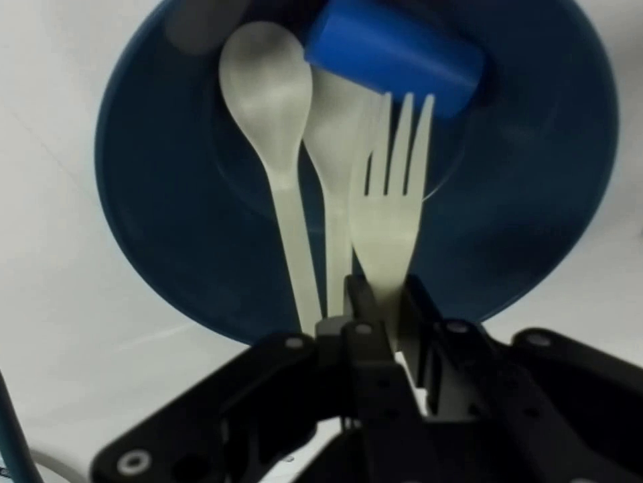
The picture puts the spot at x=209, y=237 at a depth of twenty-one centimetres.
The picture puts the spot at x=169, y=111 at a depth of eighteen centimetres.
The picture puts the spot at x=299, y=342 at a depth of twelve centimetres.
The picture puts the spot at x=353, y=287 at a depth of sixteen centimetres.
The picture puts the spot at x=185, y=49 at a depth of seventeen centimetres.
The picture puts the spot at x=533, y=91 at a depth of eighteen centimetres.
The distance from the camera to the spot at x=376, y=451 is eight centimetres.
